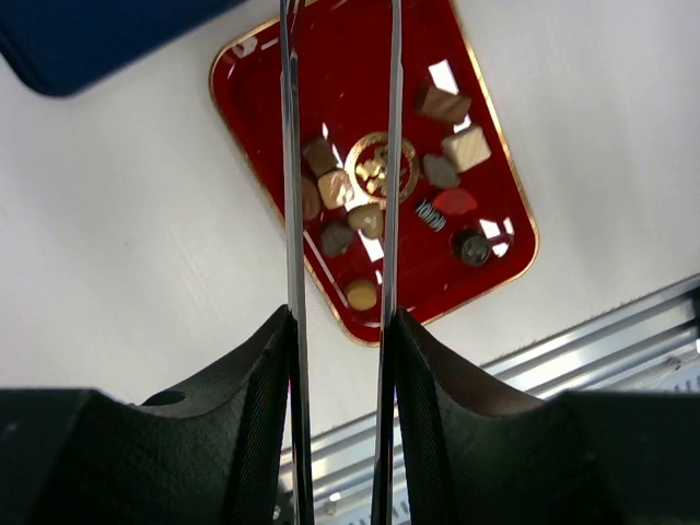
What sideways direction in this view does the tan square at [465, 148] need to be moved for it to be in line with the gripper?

Left.

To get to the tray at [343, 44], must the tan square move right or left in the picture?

Left.

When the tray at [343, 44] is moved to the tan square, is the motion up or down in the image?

Down.

